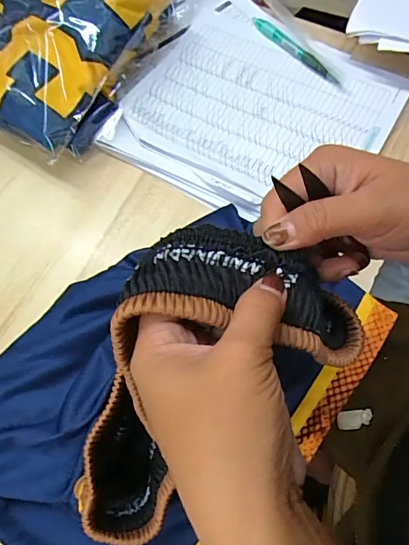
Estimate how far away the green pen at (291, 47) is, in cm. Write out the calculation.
Opposite edges: (252, 18), (340, 83)
Physical span parallel to the image plane ≈ 13.2 cm
Span in pixels = sqrt((340 - 252)^2 + (83 - 18)^2) = 109 px
Focal length ≈ 420 px
Depth = focal length * physical span / span in pixels = 420 * 13.2 / 109 = 50.9 cm
